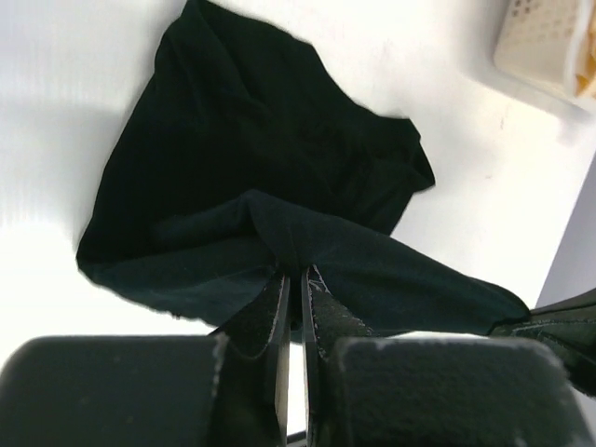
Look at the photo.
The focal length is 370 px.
The black cloth located at (x=270, y=168) is at a depth of 29.5 centimetres.
In this image, the depth of pixel (x=53, y=122) is roughly 22.6 centimetres.
The distance separating the black cloth located at (x=270, y=168) and pixel (x=164, y=174) is roughly 8.2 centimetres.
